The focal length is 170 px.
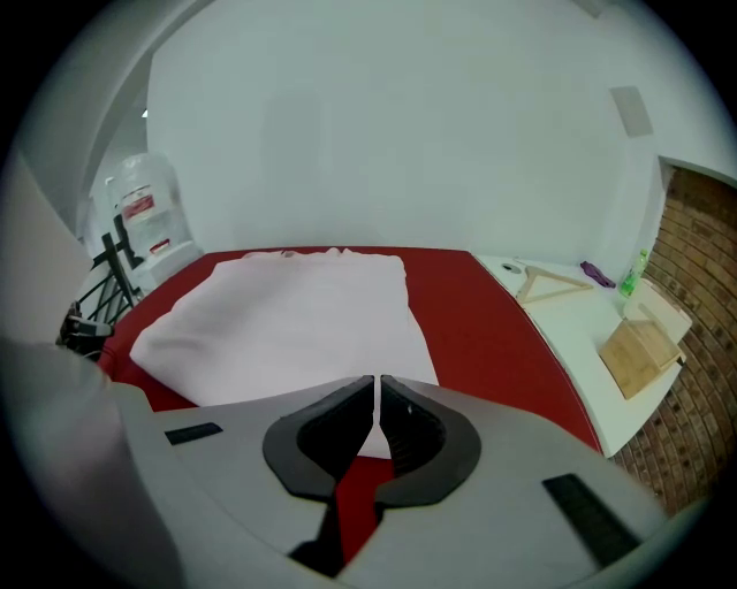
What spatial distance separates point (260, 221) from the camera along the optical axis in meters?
0.565

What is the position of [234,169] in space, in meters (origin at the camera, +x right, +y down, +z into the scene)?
(-0.523, -0.450, 0.452)

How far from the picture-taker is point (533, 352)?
0.688 feet

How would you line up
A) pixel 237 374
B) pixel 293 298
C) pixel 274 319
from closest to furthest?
pixel 237 374, pixel 274 319, pixel 293 298

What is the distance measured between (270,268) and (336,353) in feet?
1.192

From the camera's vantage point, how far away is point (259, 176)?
473mm

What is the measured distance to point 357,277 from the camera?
1.166 ft

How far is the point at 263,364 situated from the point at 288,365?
3.7 centimetres

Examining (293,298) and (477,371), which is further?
(293,298)

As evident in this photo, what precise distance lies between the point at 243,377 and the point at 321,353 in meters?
0.108

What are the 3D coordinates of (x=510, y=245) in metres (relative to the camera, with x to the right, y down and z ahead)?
(0.484, -0.167, 0.527)

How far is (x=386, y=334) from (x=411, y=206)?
0.435 metres

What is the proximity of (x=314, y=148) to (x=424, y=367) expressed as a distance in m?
0.631

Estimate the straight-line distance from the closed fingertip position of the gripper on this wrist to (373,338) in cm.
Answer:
13.0

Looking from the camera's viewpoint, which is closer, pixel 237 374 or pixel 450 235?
pixel 237 374

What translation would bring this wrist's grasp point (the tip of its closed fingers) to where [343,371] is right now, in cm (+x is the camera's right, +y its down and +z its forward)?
(-3.2, 4.1, 8.8)

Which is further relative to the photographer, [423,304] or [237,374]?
[423,304]

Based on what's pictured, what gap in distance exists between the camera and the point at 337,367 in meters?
0.199

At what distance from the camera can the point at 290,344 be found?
0.226 m

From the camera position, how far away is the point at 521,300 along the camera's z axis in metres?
0.316

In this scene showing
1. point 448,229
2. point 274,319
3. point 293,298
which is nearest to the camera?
point 274,319

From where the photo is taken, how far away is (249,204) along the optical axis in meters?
0.528

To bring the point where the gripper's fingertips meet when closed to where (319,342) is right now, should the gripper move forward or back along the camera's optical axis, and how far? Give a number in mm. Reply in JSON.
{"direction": "forward", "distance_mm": 129}

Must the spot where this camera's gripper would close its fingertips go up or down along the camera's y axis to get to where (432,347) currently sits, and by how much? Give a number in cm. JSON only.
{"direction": "down", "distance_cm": 2.7}

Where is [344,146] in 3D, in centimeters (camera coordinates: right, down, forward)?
(-9.5, -43.1, 42.4)

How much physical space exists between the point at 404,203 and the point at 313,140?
1.135 feet

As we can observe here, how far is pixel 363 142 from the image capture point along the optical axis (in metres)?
0.414
